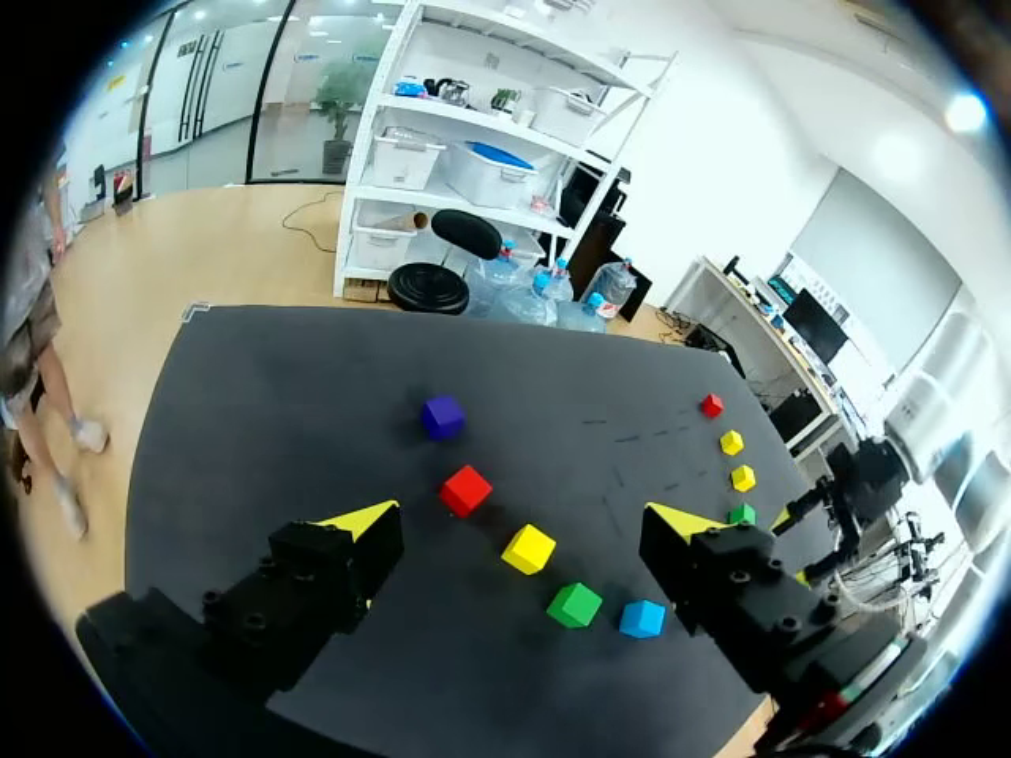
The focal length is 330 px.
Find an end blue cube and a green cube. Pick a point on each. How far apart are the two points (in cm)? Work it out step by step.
End blue cube: at (444, 419), depth ≈ 30.0 cm
Green cube: at (574, 607), depth ≈ 22.3 cm
Difference in the image plane ≈ 18.6 cm
Depth difference = 30.0 − 22.3 = 7.7 cm
Total distance = √(difference in the image plane² + depth difference²) = √(18.6² + 7.7²) = 20.1 cm
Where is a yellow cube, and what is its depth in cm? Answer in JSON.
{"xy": [528, 553], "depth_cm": 24.4}
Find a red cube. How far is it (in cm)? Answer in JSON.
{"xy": [465, 490], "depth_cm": 26.1}
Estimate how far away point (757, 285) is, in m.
2.57
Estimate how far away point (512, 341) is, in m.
0.47
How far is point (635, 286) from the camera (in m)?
2.17
